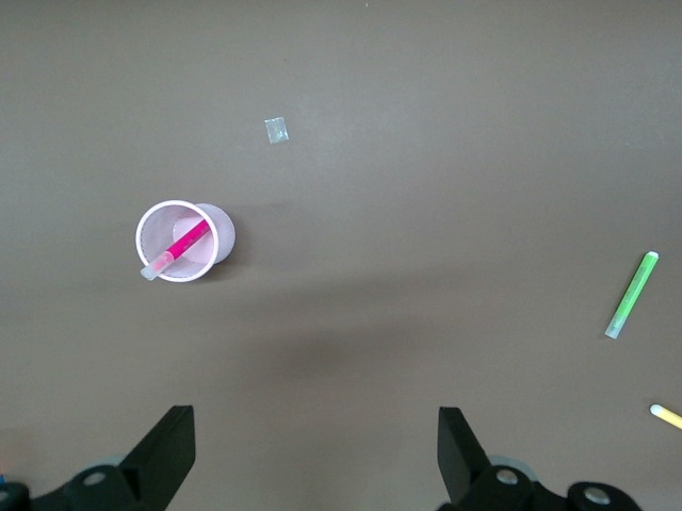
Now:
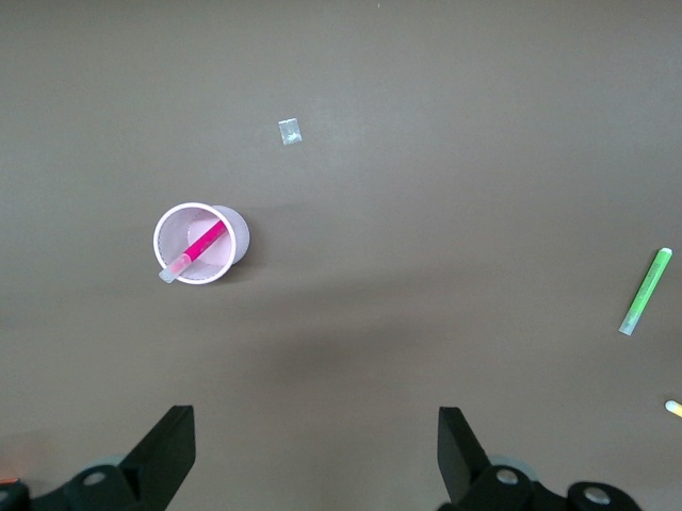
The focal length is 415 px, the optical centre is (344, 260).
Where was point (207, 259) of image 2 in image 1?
[192, 257]
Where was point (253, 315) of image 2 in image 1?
[237, 314]
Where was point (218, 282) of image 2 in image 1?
[201, 280]
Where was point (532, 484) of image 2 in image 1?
on the gripper
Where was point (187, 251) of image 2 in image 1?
[169, 249]
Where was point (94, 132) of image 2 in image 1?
[78, 128]
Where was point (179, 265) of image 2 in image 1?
[161, 263]
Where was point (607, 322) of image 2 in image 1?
[594, 325]
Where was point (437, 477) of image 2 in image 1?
[421, 479]
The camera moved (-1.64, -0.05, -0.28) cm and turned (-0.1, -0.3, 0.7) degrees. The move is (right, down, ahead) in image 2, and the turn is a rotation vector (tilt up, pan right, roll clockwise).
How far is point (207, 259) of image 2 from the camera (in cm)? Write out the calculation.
Same point in image 1: (192, 257)
Lens distortion: small
Corrected for the turn = (192, 257) rotated by (0.1, 0.3, -0.7) degrees = (194, 258)
Parallax in x = 194 − 207 = -13 px
Pixels from centre = 194 − 344 = -150 px
Depth = (focal length × move right − pixels from centre × move ahead) / parallax = (415 × (-1.64) − (-150) × (-0.28)) / (-13) = (-680.6 − 42) / (-13) = -722.6 / (-13) = 55.6 cm
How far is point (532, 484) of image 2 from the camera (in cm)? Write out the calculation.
Same point in image 1: it moves with the camera, so can't triangulate
Depth ≈ 10.2 cm
